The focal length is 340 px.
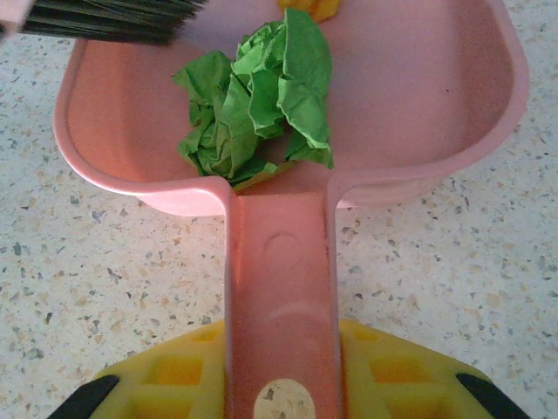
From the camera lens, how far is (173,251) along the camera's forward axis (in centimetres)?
11.8

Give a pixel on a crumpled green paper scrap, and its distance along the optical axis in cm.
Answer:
[257,97], 10.4 cm

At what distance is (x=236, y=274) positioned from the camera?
0.084 m

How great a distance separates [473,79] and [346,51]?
49 millimetres

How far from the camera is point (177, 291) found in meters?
0.114

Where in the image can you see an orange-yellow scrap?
[309,8]

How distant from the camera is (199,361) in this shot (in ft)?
0.235

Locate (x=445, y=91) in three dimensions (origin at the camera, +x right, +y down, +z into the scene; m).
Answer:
(0.060, -0.044, 0.124)

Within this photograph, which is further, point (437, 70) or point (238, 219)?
point (437, 70)

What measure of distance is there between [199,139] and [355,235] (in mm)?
61

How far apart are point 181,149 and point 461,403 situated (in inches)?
4.12

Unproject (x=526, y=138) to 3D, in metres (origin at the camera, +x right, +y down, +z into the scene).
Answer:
(0.085, -0.026, 0.116)

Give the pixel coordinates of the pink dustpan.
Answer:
(418, 78)

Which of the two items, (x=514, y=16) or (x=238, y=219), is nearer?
(x=238, y=219)

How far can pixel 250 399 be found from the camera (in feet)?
0.246

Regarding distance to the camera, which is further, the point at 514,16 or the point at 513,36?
the point at 514,16

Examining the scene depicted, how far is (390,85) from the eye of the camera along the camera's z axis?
0.130 m

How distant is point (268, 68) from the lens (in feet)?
0.346

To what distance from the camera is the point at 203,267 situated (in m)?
0.116

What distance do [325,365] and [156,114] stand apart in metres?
0.108
